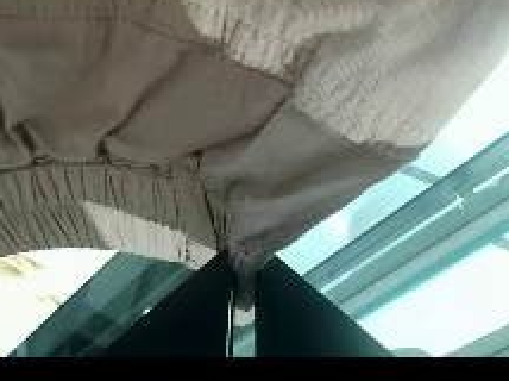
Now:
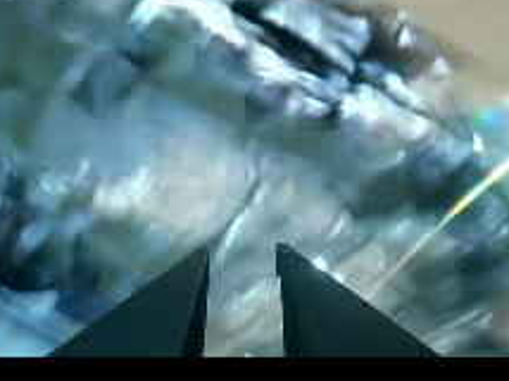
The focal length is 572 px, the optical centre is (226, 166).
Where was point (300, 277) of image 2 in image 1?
on the gripper
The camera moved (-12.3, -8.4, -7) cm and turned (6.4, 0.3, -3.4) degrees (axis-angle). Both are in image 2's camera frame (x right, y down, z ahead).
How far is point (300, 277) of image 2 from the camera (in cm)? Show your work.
Match in image 1: it moves with the camera, so can't triangulate
Estimated depth ≈ 13.8 cm
